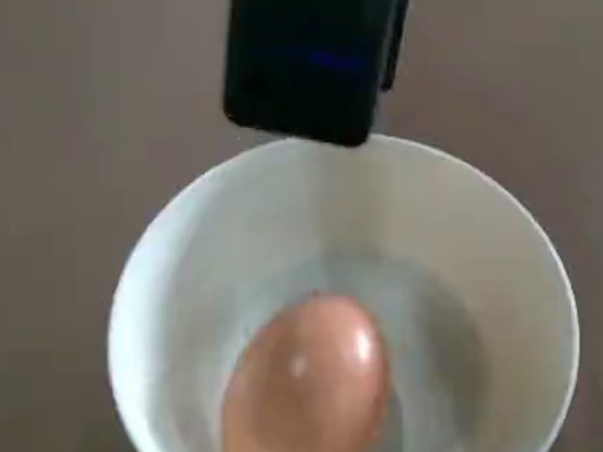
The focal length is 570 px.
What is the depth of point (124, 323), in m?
0.14
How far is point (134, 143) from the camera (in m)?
0.23
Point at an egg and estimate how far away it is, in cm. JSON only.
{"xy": [307, 394], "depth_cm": 14.5}
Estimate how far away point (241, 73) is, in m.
0.10
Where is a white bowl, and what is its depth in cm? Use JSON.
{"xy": [390, 221], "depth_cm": 19.2}
